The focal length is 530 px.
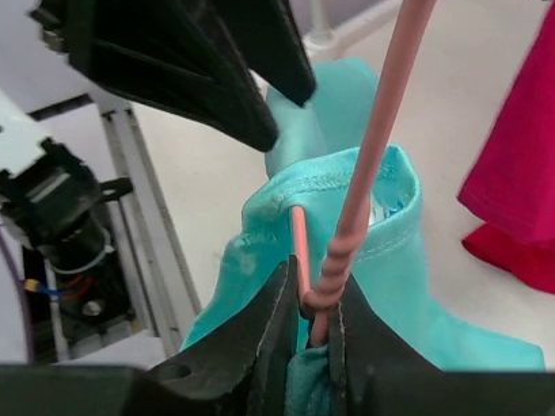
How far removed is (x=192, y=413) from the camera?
47mm

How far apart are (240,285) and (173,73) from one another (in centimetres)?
8.9

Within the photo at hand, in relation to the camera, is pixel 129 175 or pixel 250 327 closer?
pixel 250 327

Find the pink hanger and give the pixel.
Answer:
[372, 140]

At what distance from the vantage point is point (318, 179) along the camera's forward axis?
0.602ft

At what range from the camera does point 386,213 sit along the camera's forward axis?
0.578ft

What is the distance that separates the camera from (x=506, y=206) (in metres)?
0.360

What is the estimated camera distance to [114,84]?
223mm

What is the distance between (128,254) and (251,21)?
16.76 inches

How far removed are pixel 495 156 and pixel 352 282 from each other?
0.270 metres

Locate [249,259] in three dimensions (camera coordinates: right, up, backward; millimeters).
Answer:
(-10, -19, -196)

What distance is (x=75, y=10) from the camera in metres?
0.197

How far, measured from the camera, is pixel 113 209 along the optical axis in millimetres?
663

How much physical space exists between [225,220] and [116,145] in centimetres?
23.9

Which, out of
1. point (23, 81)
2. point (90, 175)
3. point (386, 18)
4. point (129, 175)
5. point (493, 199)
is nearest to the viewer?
point (493, 199)

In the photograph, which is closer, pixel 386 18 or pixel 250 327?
pixel 250 327

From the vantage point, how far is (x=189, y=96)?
0.225m

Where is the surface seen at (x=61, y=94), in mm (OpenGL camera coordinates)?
(-311, 165, -810)
